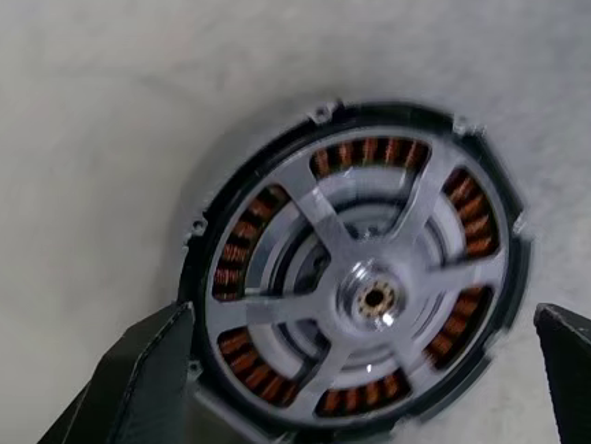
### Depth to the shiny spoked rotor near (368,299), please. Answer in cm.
12.6 cm

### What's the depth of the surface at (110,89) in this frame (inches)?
4.8 in

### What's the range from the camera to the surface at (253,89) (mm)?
130 mm

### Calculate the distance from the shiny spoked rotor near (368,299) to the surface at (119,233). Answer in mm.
62 mm

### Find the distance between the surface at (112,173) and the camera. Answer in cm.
12.7 cm

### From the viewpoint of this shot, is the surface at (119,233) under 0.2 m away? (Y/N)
Y

